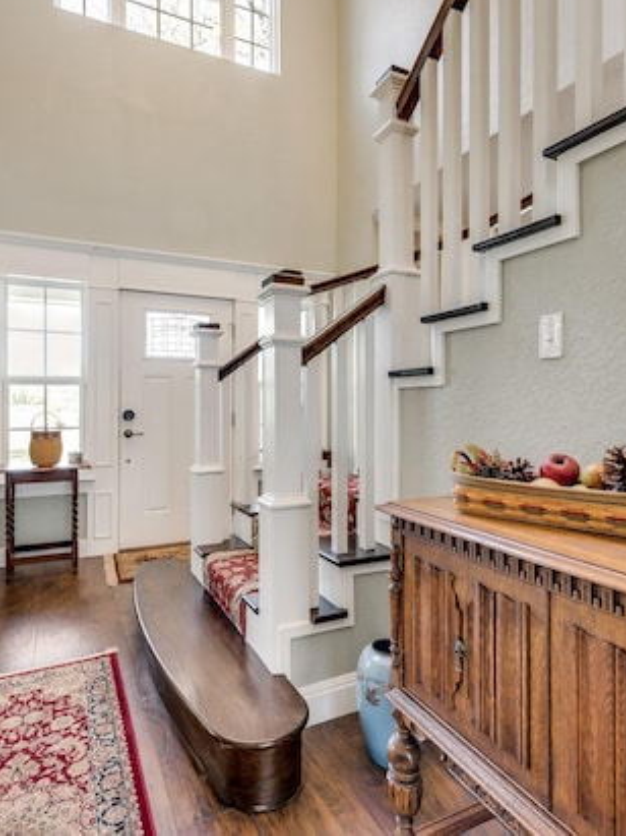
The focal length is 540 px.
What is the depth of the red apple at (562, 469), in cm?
106.0
